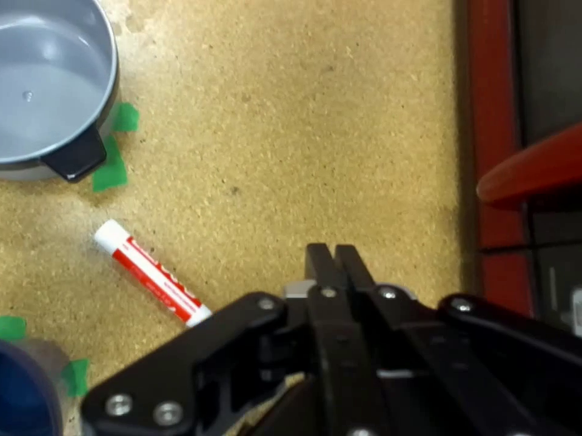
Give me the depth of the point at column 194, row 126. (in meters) The depth is 0.319 m.
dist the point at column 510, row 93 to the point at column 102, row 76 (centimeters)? That's roughly 28.0 cm.
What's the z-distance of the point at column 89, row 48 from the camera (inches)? About 11.7 in from the camera.
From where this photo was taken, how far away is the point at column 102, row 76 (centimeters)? Close to 29.9 cm.
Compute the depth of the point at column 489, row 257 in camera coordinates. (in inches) 12.8 in, roughly.
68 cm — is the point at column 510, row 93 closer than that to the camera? Yep.
